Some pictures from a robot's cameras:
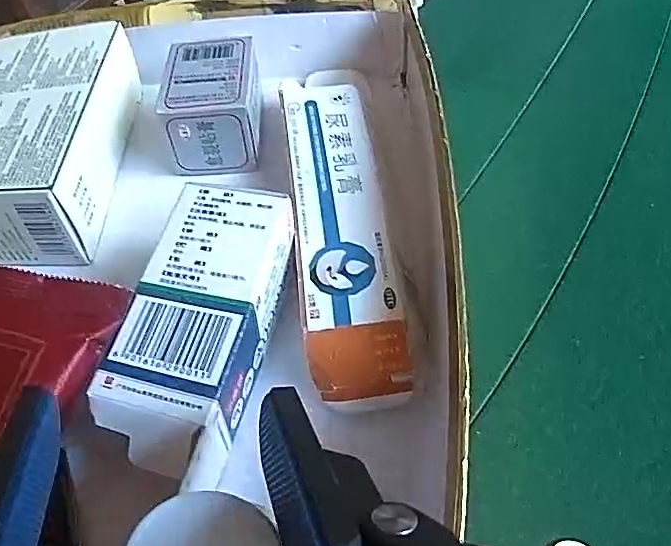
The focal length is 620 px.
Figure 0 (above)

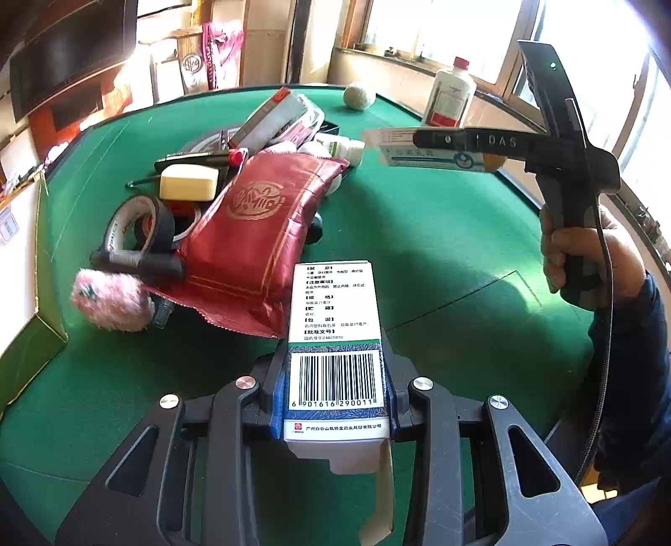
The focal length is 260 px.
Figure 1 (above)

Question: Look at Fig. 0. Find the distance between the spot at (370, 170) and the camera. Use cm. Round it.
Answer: 21 cm.

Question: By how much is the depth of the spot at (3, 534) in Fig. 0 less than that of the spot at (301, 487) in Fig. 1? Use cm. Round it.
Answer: 3 cm.

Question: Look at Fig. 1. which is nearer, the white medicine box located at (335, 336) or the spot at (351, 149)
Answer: The white medicine box located at (335, 336).

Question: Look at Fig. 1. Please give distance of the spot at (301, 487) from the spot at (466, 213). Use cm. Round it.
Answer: 31 cm.

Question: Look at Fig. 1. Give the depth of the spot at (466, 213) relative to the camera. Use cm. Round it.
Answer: 27 cm.

